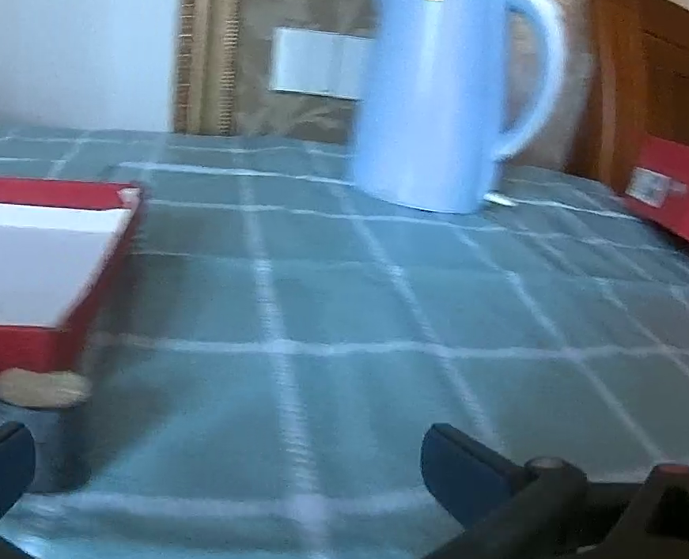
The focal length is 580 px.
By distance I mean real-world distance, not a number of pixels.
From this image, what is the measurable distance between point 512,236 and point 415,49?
194 mm

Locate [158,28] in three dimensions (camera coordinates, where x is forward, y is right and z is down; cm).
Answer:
(78.5, -26.1, -37.4)

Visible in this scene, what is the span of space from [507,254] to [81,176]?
14.96 inches

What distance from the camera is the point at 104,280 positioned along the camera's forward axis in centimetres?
27.1

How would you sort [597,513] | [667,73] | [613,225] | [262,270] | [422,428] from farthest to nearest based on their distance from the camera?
[667,73], [613,225], [262,270], [422,428], [597,513]

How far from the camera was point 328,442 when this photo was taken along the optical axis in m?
0.232

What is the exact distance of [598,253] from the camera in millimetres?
535

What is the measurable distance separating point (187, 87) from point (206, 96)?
2.9cm

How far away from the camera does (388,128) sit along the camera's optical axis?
55.3cm

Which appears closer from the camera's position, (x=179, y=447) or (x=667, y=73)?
(x=179, y=447)

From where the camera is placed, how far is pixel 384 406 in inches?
10.32

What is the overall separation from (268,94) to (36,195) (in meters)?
0.482

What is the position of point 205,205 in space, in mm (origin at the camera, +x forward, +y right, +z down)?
(470, -113, -60)

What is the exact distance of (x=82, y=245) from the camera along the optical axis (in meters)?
0.347

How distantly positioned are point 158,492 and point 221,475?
0.081ft

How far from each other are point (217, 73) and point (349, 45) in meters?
0.189

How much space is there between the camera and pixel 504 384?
0.976 feet

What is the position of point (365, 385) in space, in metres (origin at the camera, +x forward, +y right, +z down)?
(0.275, 0.011, 0.049)

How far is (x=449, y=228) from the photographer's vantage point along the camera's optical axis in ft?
1.702

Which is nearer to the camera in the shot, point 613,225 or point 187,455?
point 187,455

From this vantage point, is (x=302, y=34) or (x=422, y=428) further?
(x=302, y=34)

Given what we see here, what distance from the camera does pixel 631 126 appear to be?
33.92 inches

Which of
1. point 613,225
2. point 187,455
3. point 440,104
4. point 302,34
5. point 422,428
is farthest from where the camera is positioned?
point 302,34
